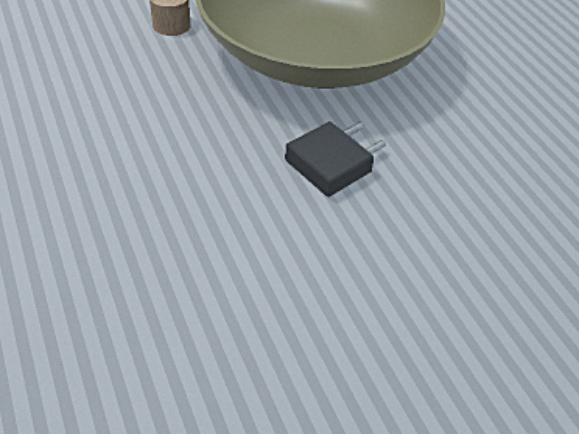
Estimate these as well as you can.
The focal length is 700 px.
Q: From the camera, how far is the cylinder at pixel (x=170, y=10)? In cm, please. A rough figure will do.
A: 45
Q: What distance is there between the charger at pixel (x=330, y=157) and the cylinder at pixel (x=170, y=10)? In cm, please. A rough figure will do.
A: 16
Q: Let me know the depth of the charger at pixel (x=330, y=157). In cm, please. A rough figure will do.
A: 37
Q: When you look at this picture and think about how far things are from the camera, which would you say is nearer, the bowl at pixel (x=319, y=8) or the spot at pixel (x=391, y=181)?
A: spot at pixel (x=391, y=181)
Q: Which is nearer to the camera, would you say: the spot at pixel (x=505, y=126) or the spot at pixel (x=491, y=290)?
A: spot at pixel (x=491, y=290)
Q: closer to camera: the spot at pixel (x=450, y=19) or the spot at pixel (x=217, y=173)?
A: spot at pixel (x=217, y=173)
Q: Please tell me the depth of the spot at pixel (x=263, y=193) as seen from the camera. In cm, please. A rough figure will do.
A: 37
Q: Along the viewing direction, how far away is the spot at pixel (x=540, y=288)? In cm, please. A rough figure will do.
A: 34
